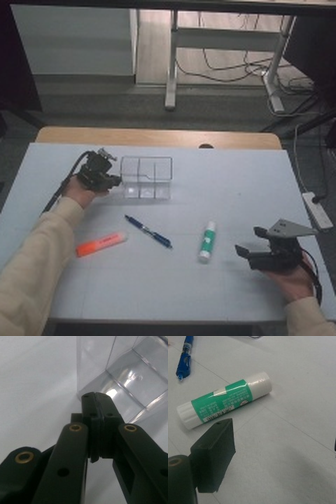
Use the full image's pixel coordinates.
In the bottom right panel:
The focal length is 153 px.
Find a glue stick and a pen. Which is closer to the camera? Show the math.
Glue stick: pixel (224, 400), depth ~ 15.0 cm
Pen: pixel (185, 357), depth ~ 22.3 cm
Comparison: 15.0 < 22.3
Closer to the camera: glue stick
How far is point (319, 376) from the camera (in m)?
0.199
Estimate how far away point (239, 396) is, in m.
0.155
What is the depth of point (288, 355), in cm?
23.2
